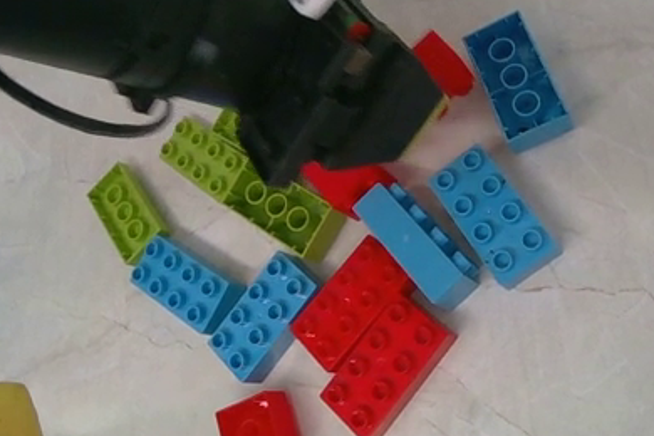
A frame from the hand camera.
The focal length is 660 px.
> To centre the blue lego at [440, 270] in the photo, should the camera be panned right or left?
Right
> Would a hand coming straight in from the right edge of the frame pass the blue lego at [440, 270]'s horizontal position before reaching the blue brick at [254, 337]'s?
Yes
> Looking from the bottom of the picture upward, is the blue brick at [254, 337] seen later than the blue lego at [440, 270]?
No
